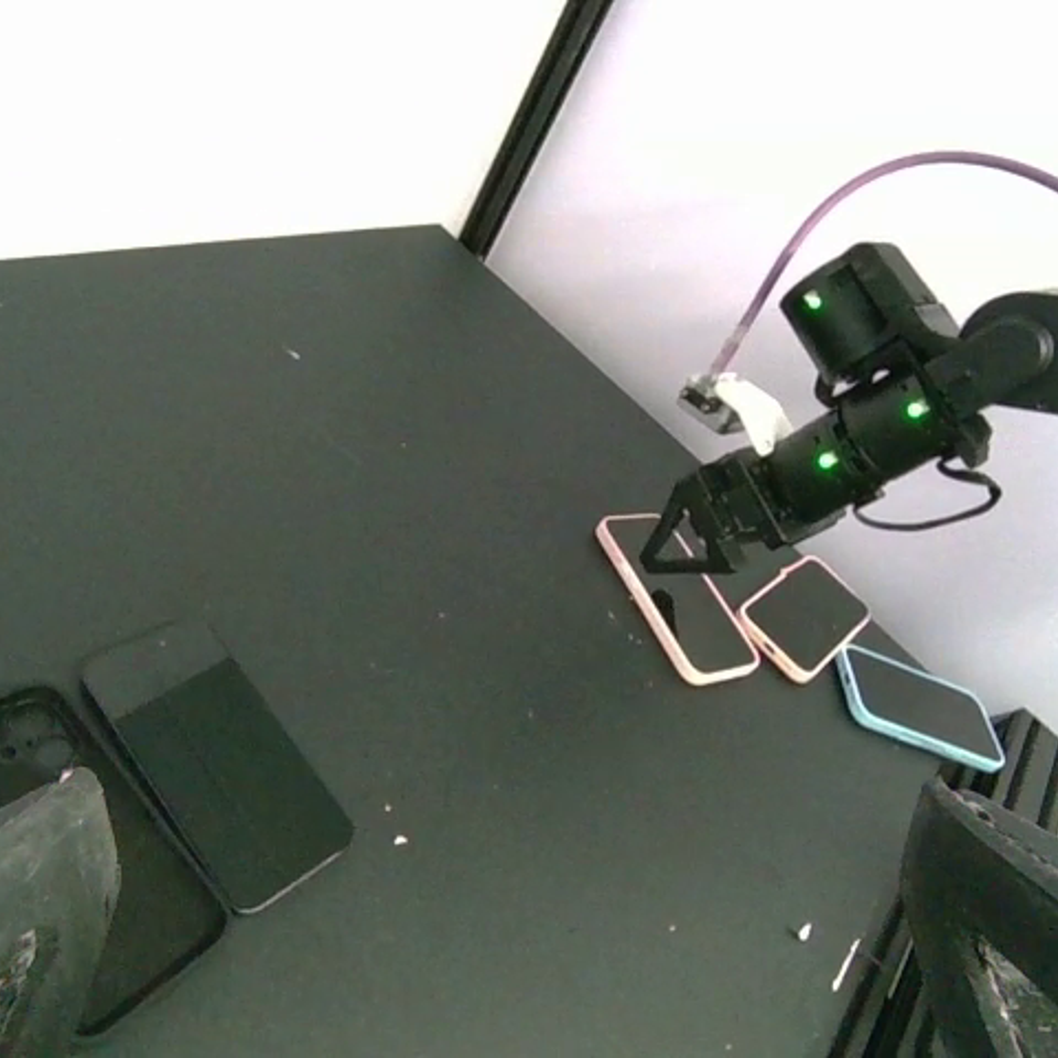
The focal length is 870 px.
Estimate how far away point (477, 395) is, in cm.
73.2
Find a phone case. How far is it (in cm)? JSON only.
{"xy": [959, 754], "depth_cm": 67.9}
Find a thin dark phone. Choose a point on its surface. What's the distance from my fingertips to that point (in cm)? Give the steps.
Where the fingertips would meet: pixel (512, 833), depth ~ 9.6 cm
Thin dark phone: pixel (241, 792), depth ~ 41.0 cm
Forward = object depth - fingertip depth = 41.0 - 9.6 = 31.4 cm
Right of the fingertips ~ -12.6 cm
Down from the fingertips ~ 8.9 cm
Total distance = sqrt(forward**2 + right**2 + down**2) = sqrt(31.4**2 + (-12.6)**2 + 8.9**2) = 35.0 cm
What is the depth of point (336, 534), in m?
0.554
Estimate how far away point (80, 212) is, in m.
0.613
